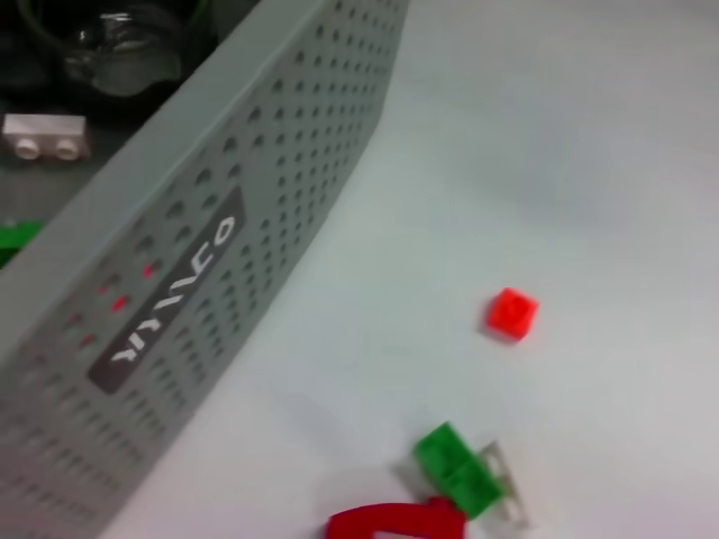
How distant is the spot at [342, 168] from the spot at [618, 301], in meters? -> 0.131 metres.
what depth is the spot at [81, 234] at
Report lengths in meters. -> 0.111 metres.
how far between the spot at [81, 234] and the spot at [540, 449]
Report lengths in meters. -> 0.205 metres.
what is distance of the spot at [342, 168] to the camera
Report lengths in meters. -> 0.268 metres.
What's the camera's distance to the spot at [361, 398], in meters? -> 0.265 metres.
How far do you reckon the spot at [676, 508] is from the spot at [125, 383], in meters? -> 0.207 metres.
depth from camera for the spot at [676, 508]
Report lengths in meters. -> 0.258 metres.
